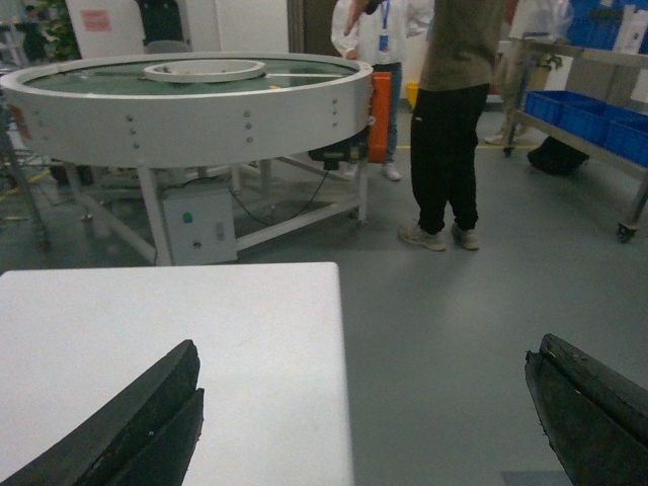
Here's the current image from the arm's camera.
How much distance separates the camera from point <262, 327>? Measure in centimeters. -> 49.2 centimeters
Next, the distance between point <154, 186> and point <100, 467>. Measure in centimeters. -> 156.4 centimeters
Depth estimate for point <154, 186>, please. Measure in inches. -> 58.2 inches
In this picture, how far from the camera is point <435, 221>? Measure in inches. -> 81.5 inches
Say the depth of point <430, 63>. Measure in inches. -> 66.5 inches
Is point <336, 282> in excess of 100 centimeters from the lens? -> no
